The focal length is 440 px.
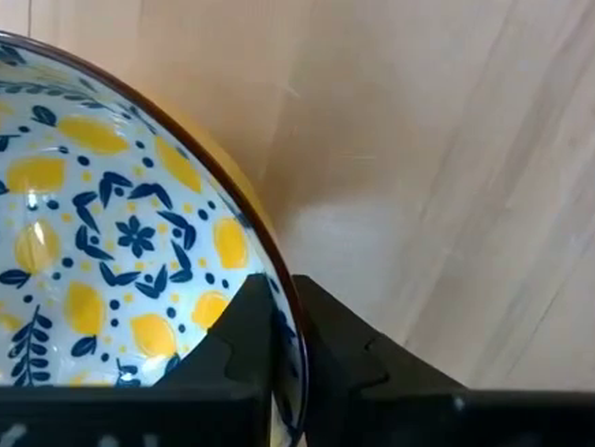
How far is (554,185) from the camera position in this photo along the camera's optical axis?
0.430 feet

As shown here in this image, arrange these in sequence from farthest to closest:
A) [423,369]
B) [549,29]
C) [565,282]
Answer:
[565,282], [549,29], [423,369]

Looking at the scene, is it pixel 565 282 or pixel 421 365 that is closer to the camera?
pixel 421 365

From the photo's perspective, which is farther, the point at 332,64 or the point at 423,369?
the point at 332,64

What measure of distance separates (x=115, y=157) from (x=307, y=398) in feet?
0.273

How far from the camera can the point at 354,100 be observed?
0.404ft

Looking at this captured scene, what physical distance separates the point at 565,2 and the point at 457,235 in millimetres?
64

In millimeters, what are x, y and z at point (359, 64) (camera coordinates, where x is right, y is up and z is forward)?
(16, 42, 119)

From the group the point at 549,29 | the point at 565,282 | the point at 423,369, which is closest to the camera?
the point at 423,369

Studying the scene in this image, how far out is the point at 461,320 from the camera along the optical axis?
15.1 centimetres

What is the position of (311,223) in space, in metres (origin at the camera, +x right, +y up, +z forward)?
(0.004, 0.000, 0.139)

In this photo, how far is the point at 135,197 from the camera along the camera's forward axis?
0.127m

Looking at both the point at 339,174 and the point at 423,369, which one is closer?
the point at 423,369

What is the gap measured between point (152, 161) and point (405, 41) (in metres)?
0.074

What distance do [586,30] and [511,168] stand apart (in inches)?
1.44

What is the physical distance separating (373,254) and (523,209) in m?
0.044

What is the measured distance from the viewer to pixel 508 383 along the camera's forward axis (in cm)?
16.1

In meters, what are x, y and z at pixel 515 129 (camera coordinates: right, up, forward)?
(0.058, 0.025, 0.125)

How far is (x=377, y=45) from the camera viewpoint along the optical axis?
0.117 metres

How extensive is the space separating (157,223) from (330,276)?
0.058 m

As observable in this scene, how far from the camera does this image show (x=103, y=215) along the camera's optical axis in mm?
131

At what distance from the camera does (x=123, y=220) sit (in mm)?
131

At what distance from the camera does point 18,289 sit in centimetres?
13.3
